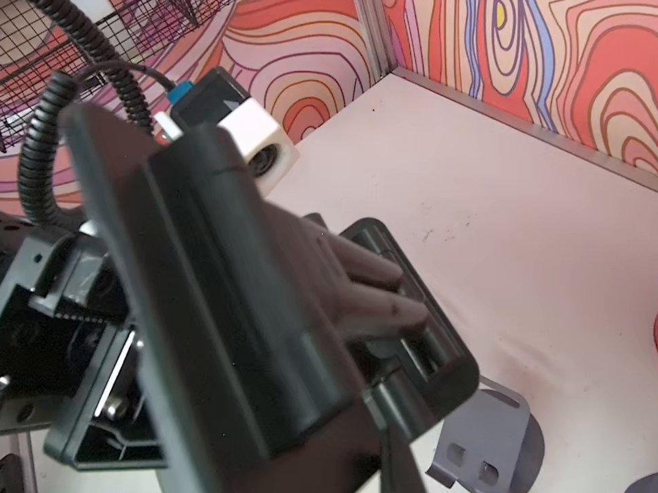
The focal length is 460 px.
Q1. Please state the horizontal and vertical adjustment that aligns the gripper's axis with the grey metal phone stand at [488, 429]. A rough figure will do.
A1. right by 10 cm, down by 23 cm

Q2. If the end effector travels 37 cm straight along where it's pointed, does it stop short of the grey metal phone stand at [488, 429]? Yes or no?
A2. no

